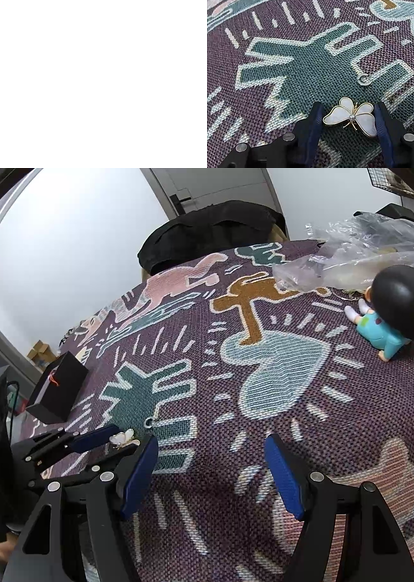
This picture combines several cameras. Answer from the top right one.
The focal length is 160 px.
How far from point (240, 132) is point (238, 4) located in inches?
8.66

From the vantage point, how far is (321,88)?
0.466ft

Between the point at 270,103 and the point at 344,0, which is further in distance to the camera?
the point at 344,0

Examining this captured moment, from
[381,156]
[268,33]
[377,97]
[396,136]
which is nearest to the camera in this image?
[396,136]

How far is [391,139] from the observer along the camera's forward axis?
7.6 cm

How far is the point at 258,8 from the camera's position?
0.23 metres

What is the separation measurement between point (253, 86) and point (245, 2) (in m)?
0.18

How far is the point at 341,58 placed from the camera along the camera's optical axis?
6.11 inches

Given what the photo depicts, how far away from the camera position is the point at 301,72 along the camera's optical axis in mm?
153

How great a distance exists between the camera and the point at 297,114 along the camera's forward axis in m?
0.13

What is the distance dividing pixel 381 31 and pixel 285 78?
0.12 m

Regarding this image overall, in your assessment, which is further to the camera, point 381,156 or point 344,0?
point 344,0

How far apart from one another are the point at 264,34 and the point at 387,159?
7.12 inches

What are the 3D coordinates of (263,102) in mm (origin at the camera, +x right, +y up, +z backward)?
(-44, -17, -144)

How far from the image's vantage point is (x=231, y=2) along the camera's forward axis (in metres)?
0.26

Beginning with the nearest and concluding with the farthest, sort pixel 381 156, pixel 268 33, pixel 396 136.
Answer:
pixel 396 136 → pixel 381 156 → pixel 268 33

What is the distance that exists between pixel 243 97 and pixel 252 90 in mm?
11

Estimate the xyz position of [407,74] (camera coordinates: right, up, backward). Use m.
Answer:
(0.091, 0.007, -0.134)

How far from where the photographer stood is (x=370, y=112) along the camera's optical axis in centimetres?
12.0

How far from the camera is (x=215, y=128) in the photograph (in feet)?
0.45

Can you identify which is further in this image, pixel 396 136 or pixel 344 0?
pixel 344 0

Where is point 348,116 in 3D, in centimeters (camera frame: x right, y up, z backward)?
(2.8, -2.5, -11.9)
